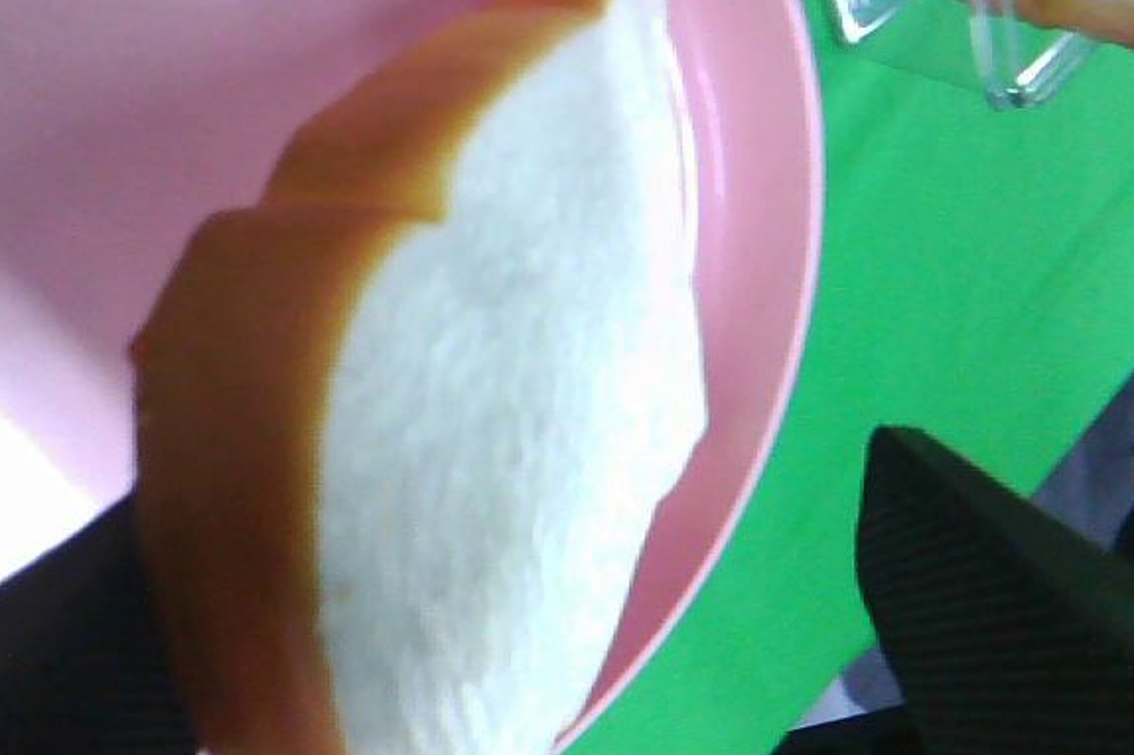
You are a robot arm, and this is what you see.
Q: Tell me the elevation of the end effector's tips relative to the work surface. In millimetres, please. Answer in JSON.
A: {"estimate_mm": 78}
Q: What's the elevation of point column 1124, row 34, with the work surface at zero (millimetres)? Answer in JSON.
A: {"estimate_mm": 77}
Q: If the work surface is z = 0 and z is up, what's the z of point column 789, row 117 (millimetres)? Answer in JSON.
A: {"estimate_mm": 31}
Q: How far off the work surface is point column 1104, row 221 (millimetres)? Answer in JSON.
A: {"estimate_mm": 0}
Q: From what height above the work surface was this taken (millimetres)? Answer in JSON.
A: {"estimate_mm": 161}
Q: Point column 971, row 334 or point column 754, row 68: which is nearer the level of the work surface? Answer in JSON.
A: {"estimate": "point column 971, row 334"}
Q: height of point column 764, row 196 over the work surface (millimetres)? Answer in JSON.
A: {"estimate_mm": 27}
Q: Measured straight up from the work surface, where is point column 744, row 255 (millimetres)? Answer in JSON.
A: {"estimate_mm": 24}
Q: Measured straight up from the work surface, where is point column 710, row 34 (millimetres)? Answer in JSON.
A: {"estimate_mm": 23}
